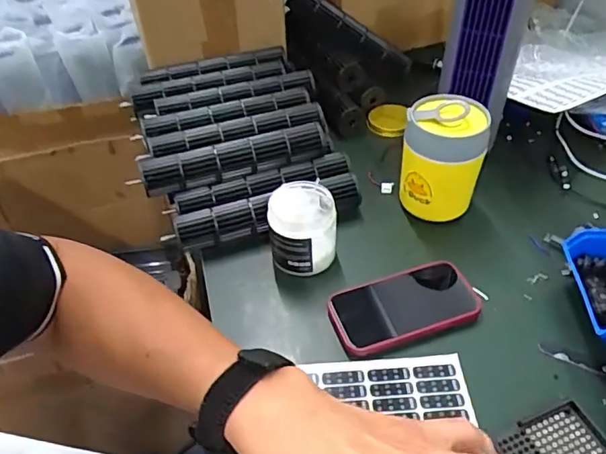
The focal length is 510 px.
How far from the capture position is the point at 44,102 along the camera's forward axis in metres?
1.301

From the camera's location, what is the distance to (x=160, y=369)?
1.053 ft

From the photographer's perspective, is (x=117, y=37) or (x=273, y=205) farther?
(x=117, y=37)

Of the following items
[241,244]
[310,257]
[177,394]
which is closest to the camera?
[177,394]

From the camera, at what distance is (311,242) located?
21.81 inches

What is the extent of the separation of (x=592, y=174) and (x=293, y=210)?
0.424 meters

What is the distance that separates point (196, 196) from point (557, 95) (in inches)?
19.69

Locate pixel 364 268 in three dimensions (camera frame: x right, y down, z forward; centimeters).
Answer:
(7.1, 4.8, 59.3)

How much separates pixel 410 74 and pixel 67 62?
2.995 feet

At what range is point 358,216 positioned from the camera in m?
0.682

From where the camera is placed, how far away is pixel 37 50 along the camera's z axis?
4.247 ft

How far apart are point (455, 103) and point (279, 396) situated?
42.0 cm

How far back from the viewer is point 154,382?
1.098 feet

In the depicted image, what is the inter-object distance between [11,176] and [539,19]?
119.4cm

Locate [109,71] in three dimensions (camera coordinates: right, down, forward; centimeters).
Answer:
(-49.0, -39.5, 130.3)

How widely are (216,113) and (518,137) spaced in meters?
0.451

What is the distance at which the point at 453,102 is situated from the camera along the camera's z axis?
587mm

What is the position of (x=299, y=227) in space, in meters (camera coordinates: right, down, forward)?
(-0.004, 0.000, 0.548)

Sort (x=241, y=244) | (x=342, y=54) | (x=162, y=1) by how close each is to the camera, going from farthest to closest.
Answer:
1. (x=342, y=54)
2. (x=162, y=1)
3. (x=241, y=244)

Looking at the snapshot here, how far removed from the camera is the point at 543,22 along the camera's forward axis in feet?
3.033

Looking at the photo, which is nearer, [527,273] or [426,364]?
[426,364]

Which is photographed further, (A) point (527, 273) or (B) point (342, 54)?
(B) point (342, 54)

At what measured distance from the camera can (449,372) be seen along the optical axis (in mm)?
496
